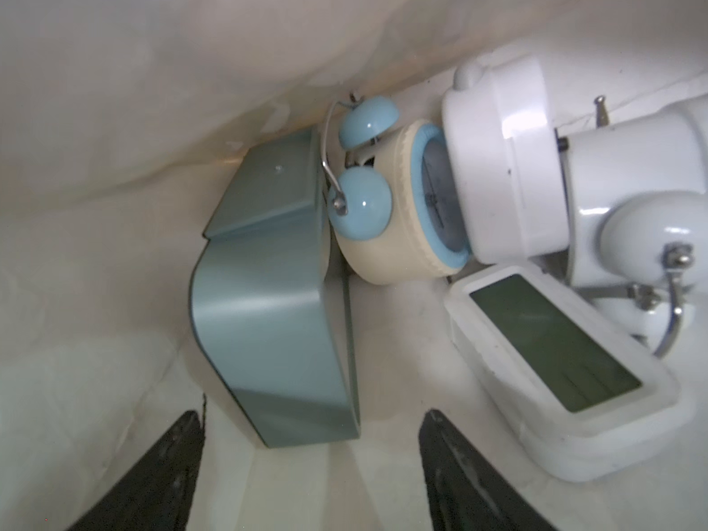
- Hauling the cream twin-bell clock seen at x=394, y=235 over to the white digital clock seen at x=552, y=361, which side of the cream twin-bell clock seen at x=394, y=235 is the trailing side, right or left?
- Left.
- Looking from the bottom of the picture upward, is the teal clock seen at x=273, y=319 seen later than the white twin-bell clock seen at x=613, y=189?
- No.
- Does the left half of the photo contain less or more of the white digital clock seen at x=552, y=361 than the right half?
- Less.
- Which side of the image, left or right, is nearer to the white twin-bell clock seen at x=613, y=189?
- Right.
- Suppose the white twin-bell clock seen at x=613, y=189 moved straight down the image without any sideways drift. Would it end up in the left half of the frame?
- No.
- A gripper sweeps horizontally across the image from the right edge to the left edge. Which does it pass first, the cream twin-bell clock seen at x=394, y=235 or the teal clock seen at x=273, y=319?
- The cream twin-bell clock.
